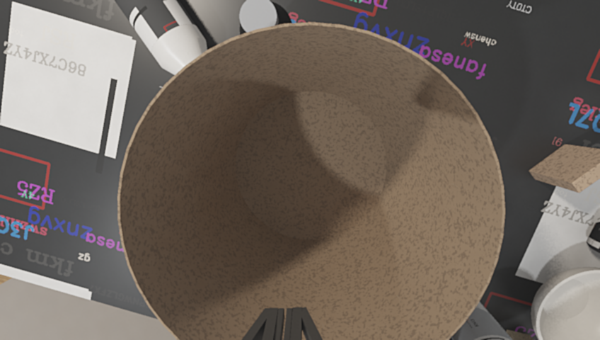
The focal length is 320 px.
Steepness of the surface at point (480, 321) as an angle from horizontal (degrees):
90°
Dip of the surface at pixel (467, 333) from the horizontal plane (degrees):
90°
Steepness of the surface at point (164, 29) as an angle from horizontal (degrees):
9°
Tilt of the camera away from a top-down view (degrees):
11°
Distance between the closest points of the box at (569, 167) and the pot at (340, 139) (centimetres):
16.4 cm
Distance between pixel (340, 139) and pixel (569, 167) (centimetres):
26.1 cm
